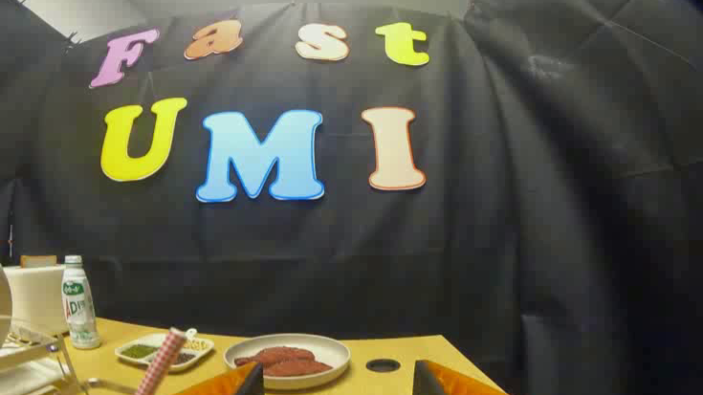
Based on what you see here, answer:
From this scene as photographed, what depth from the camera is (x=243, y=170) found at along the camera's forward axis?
808 millimetres

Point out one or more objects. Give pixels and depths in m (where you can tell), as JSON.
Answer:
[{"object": "pale box", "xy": [34, 296]}, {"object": "shallow bowl", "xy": [316, 378], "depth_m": 0.335}, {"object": "white dish rack", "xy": [2, 377]}, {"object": "checked red-and-white handle", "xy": [156, 371], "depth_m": 0.143}, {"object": "bottle", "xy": [80, 304], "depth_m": 0.364}]

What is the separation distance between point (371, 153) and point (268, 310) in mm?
554

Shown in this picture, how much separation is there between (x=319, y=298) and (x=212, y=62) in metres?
0.90

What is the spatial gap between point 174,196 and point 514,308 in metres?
0.99

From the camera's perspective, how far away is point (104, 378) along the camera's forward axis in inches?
10.82

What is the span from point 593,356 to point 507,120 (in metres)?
0.76

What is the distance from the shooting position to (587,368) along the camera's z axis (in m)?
0.45

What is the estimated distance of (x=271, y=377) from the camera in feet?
1.06

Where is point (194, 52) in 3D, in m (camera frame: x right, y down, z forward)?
(-0.522, -0.600, 0.870)

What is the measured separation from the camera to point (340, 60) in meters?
0.93

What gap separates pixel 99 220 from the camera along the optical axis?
0.71 m

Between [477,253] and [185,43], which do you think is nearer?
[477,253]

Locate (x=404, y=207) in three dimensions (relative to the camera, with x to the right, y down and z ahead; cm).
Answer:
(14.0, 2.7, 82.7)

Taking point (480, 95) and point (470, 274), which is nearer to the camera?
point (470, 274)

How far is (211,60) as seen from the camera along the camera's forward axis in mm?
871

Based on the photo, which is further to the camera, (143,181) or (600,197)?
(143,181)

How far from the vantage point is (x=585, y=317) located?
1.686 ft
